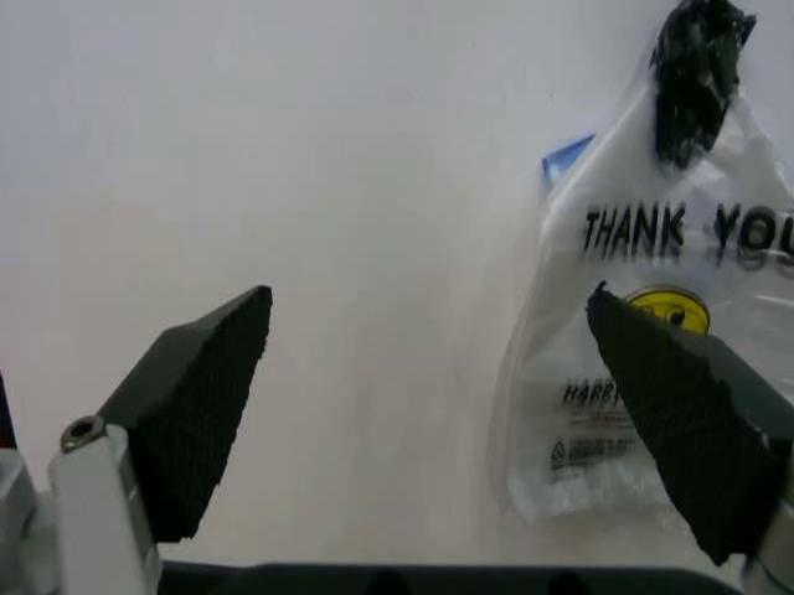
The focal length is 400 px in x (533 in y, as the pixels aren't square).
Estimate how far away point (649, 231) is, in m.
0.43
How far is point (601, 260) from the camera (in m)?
0.42
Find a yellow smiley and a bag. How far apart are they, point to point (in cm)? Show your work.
Yellow smiley: pixel (671, 304), depth: about 44.0 cm
Bag: pixel (692, 242), depth: about 42.7 cm
Difference in the image plane: about 5.1 cm
Depth difference = 44.0 - 42.7 = 1.3 cm
Distance = sqrt(difference in the image plane^2 + depth difference^2) = sqrt(5.1^2 + 1.3^2) = 5.3 cm
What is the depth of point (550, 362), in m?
0.43
